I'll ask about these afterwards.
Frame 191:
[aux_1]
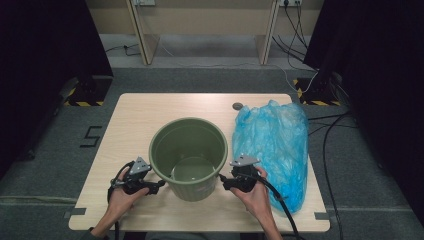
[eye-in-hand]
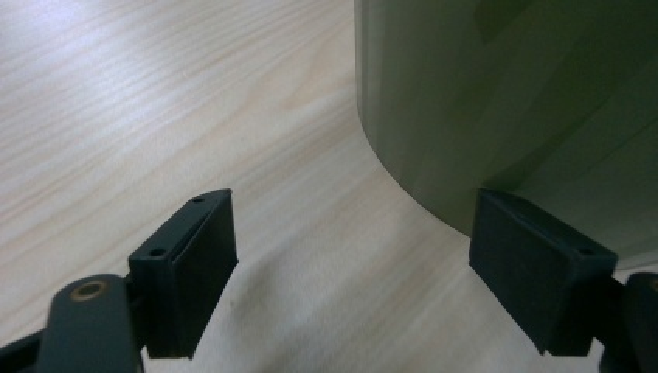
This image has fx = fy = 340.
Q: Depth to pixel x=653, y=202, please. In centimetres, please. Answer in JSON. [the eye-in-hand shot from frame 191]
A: {"result_cm": 6.8}
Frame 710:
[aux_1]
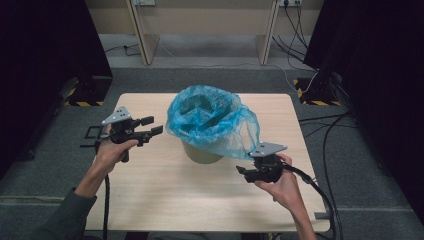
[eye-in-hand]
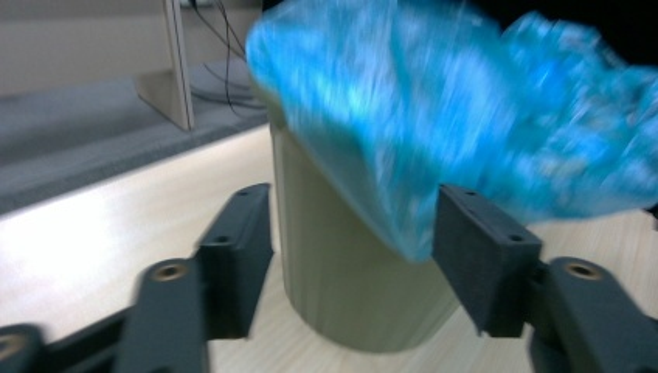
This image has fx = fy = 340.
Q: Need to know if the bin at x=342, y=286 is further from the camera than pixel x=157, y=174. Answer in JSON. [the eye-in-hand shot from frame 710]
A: {"result": false}
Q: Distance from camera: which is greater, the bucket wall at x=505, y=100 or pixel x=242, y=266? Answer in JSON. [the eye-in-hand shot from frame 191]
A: {"result": "pixel x=242, y=266"}
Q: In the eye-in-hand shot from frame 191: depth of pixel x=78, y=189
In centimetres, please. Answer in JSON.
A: {"result_cm": 13.8}
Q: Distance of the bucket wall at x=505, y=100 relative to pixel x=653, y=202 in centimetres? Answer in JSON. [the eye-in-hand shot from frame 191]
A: {"result_cm": 3.6}
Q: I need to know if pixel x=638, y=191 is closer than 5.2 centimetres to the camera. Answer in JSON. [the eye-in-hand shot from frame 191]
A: {"result": false}
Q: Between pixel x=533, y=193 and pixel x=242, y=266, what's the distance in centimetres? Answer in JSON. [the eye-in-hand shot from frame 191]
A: {"result_cm": 9.4}
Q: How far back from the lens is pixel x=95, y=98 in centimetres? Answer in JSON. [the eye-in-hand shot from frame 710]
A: {"result_cm": 189.4}
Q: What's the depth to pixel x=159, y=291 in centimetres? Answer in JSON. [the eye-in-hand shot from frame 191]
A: {"result_cm": 6.6}
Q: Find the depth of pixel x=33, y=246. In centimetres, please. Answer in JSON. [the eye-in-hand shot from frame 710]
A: {"result_cm": 31.2}
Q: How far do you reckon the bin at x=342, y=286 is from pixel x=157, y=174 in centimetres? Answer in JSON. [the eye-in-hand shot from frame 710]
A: {"result_cm": 30.9}
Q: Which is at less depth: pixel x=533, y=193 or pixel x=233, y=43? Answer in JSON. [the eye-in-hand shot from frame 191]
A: {"result": "pixel x=533, y=193"}
